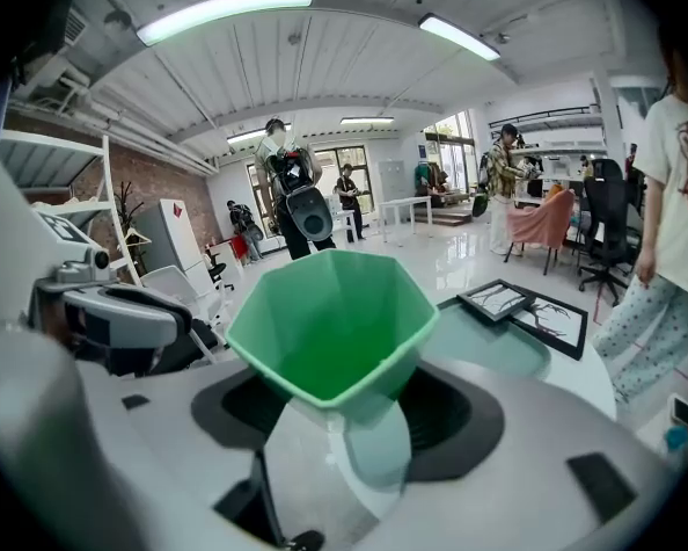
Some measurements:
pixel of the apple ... not visible
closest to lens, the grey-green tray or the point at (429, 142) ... the grey-green tray
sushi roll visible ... no
